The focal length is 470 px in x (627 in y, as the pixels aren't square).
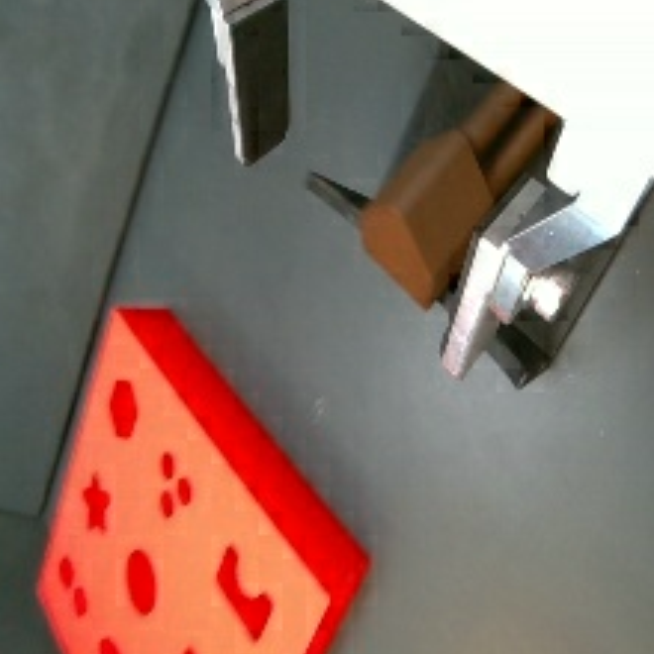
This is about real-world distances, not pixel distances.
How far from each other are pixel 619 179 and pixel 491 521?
20.0 centimetres

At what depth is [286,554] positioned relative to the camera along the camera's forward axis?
0.265m

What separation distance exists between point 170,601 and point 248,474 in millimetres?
97

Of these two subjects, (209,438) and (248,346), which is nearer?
(209,438)

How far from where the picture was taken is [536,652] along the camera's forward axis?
24.1 centimetres

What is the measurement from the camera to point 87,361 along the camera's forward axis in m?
0.460

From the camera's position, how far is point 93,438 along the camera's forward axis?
0.368 meters

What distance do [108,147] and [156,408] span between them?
182 mm

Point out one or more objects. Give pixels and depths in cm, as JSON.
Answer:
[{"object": "fixture", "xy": [530, 269], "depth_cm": 10.1}, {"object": "brown block", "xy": [435, 203], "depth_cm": 18.4}]

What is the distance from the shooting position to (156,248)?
402mm

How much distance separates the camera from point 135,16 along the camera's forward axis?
359 mm

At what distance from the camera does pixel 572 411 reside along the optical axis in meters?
0.231

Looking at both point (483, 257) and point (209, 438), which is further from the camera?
point (209, 438)

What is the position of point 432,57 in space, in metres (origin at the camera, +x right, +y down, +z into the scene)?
(0.061, -0.117, 0.268)

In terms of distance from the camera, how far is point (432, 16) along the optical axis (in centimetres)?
8.2

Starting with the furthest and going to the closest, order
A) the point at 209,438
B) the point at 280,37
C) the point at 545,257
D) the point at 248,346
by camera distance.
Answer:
the point at 248,346, the point at 209,438, the point at 280,37, the point at 545,257

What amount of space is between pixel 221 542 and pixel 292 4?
0.903 ft

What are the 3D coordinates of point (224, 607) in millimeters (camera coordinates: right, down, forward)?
(-65, 133, 292)
